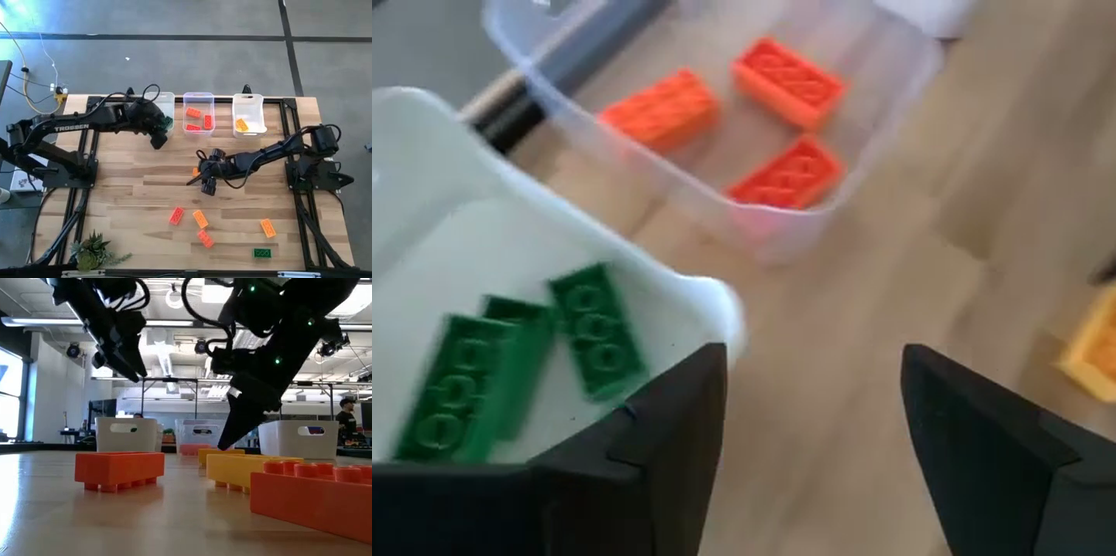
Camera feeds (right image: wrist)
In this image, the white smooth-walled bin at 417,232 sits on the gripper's left.
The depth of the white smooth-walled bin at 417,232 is 10.7 inches.
